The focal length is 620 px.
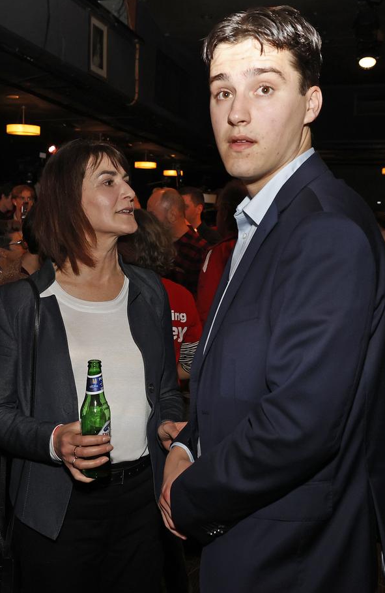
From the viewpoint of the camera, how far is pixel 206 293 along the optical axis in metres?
4.07

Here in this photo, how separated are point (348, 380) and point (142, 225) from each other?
183 cm

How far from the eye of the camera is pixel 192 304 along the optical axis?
293cm

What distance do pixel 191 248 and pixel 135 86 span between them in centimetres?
541

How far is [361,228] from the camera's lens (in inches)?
40.4

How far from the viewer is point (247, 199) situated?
52.9 inches

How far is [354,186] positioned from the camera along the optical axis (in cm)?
1918

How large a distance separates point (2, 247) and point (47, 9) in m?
3.85

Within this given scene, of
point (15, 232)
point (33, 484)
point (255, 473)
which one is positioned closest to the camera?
point (255, 473)

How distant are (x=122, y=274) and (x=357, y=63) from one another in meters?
12.1

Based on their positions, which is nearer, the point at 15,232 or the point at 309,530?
the point at 309,530

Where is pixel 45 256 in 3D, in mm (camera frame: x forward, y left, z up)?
(1954, 462, 127)

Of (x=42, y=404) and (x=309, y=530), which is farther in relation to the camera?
(x=42, y=404)

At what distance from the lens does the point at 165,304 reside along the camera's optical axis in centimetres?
203

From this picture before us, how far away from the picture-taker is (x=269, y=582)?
1.09 m

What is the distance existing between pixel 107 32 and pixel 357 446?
8.17 m

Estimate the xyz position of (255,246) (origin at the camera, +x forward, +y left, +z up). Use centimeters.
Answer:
(117, -12, 9)

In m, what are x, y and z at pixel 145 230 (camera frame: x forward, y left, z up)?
(2.68, 0.20, 0.28)

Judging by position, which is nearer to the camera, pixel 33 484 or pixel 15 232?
pixel 33 484

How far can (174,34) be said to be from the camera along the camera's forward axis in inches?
432

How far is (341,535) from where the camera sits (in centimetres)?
110

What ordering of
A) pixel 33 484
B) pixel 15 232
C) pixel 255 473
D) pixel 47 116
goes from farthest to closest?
pixel 47 116 → pixel 15 232 → pixel 33 484 → pixel 255 473

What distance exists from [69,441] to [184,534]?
455 mm
